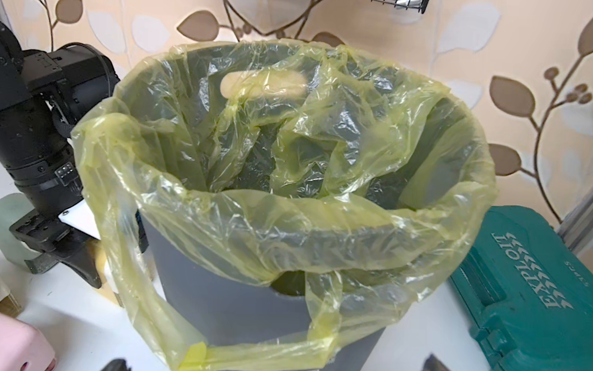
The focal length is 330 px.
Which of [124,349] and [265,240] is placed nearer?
[265,240]

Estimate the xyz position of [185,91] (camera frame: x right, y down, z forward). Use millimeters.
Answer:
(-89, -69, 258)

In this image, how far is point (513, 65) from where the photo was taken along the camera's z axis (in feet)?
1.64

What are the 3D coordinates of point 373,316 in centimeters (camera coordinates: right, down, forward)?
(3.8, 6.1, 16.5)

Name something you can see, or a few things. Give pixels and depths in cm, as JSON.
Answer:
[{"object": "yellow-green bag", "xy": [282, 211], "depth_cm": 12.8}]

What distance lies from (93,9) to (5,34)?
464mm

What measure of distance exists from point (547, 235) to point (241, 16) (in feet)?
1.83

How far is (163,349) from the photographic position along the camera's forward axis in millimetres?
175

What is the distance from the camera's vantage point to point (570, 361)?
1.156 feet

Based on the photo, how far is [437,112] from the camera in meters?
0.24

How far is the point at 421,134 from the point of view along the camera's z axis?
0.25 metres

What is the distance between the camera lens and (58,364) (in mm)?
334

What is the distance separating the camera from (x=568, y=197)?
1.888 ft

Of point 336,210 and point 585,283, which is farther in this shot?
point 585,283

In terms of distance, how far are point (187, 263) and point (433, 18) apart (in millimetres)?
491

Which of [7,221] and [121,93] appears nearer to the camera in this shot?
[121,93]

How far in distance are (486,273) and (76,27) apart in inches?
31.86

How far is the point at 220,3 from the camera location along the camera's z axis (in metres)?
0.55
